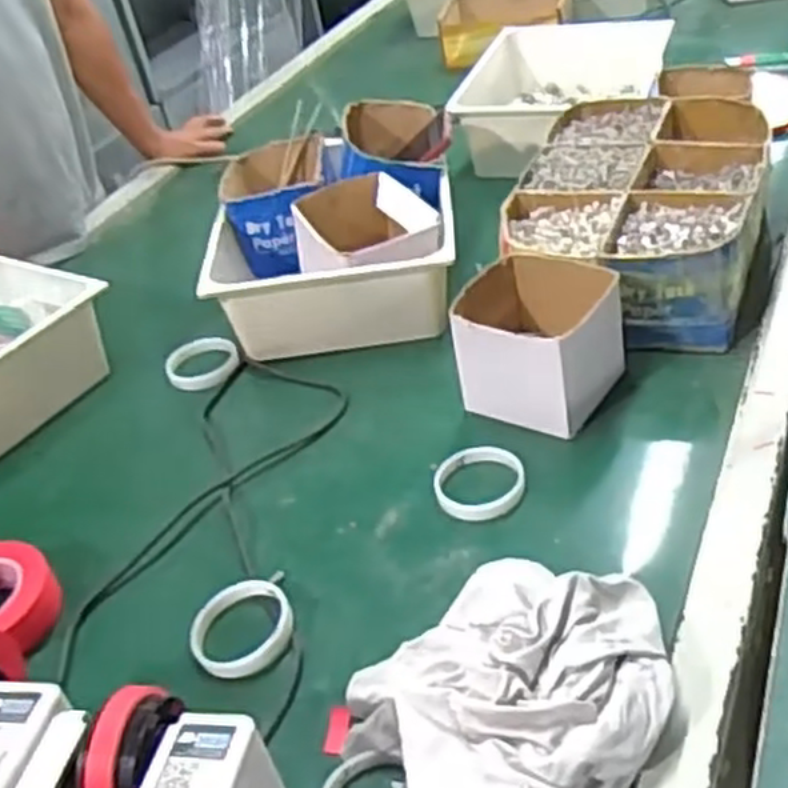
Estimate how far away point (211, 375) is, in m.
1.143
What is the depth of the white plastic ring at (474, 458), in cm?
91.2
